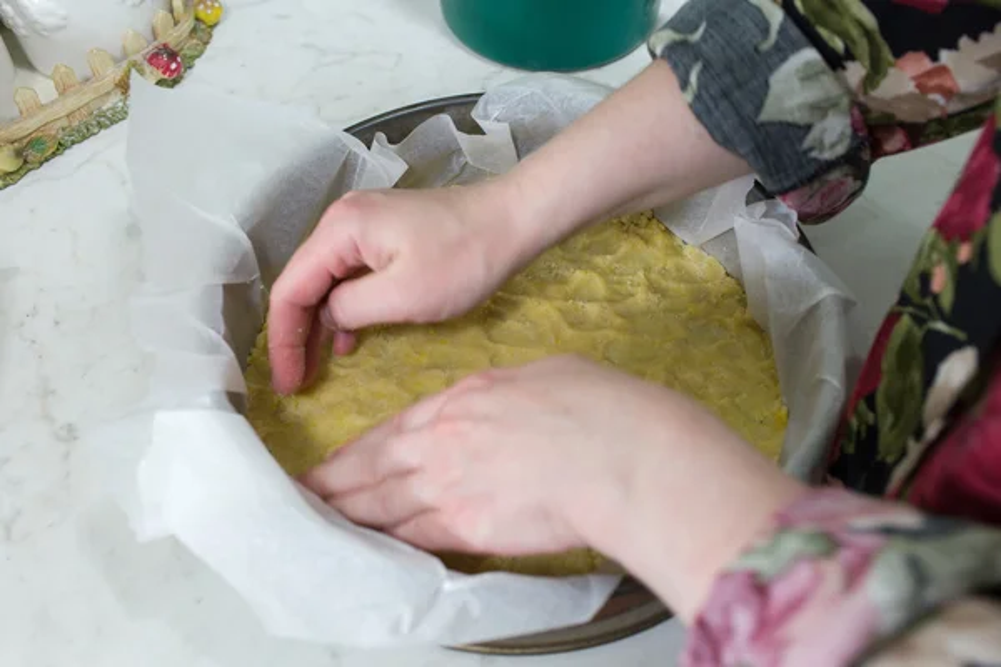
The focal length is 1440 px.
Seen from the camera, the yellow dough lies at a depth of six hundred ninety-eight millimetres.
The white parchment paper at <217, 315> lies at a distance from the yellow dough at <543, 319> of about one hundred sixty-one millimetres.
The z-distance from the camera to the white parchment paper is six hundred twenty-four millimetres.
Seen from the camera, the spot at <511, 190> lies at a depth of five hundred eighty-two millimetres.
